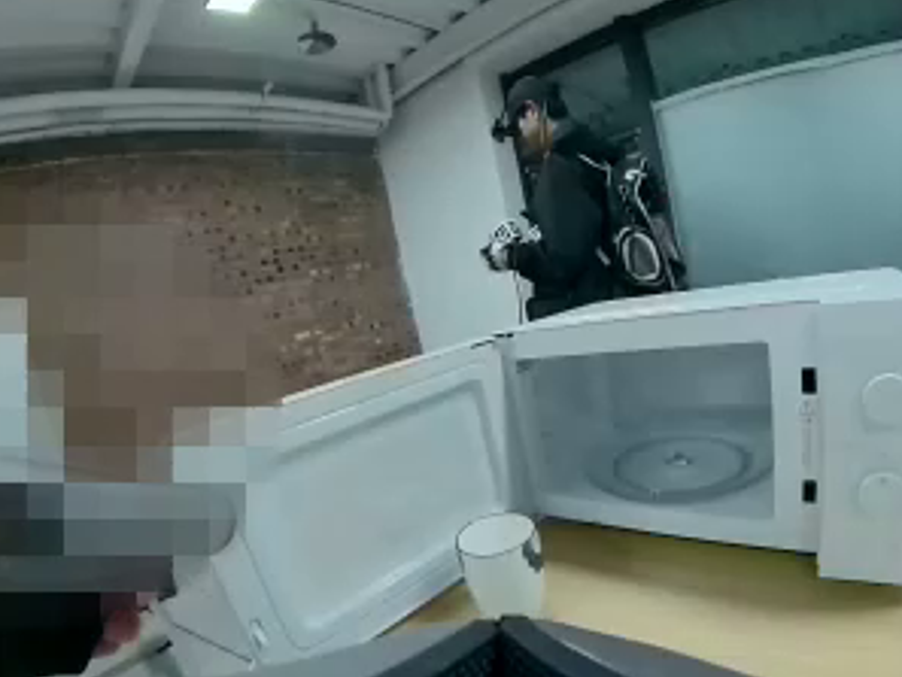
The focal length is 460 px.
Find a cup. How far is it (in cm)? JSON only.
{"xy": [496, 560], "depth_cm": 38.1}
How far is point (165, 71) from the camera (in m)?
1.941
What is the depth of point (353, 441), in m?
0.409
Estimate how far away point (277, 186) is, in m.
2.743
